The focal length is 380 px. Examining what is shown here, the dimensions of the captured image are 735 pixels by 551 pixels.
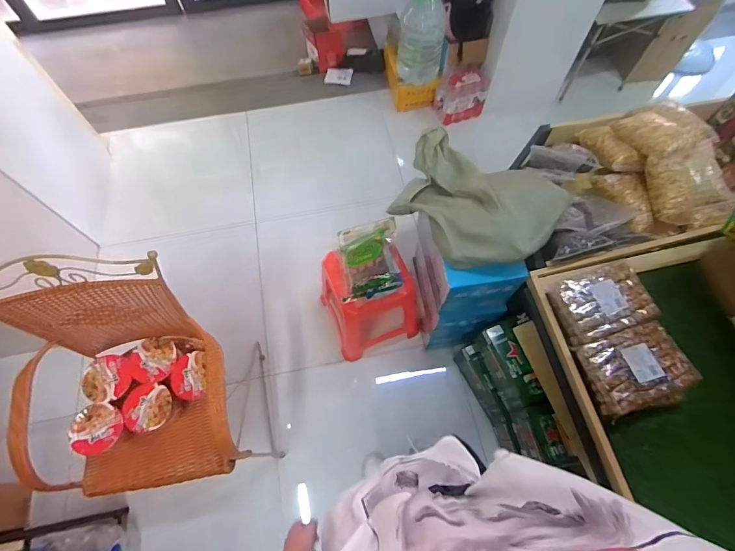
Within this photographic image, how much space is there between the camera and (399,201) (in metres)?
1.16

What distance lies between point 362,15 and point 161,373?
245.5cm

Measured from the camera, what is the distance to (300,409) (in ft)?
5.03

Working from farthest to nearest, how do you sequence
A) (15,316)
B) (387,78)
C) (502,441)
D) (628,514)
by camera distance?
(387,78) > (502,441) > (15,316) > (628,514)

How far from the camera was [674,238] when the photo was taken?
1.09 metres

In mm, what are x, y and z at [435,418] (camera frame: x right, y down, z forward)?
(270, 566, 1494)

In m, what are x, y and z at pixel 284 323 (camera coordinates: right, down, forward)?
(-0.372, 0.217, 1.695)

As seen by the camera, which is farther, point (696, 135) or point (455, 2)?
point (455, 2)

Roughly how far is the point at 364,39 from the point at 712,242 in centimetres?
222.7

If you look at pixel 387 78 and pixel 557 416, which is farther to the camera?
pixel 387 78

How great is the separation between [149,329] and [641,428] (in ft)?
4.19

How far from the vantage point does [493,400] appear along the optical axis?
1390mm

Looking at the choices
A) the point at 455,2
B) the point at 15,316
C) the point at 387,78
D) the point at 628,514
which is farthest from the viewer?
the point at 387,78

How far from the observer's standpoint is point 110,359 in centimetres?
108.4

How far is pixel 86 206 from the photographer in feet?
5.89

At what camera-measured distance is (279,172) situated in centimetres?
207.0

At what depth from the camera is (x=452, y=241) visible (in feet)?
3.40

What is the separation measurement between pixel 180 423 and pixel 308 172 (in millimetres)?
1427

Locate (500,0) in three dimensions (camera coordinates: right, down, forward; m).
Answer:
(0.612, -1.270, 1.746)

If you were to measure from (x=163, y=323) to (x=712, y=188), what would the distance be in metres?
1.67

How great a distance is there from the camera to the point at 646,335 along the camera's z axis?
902 millimetres

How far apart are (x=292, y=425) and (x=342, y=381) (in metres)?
0.26
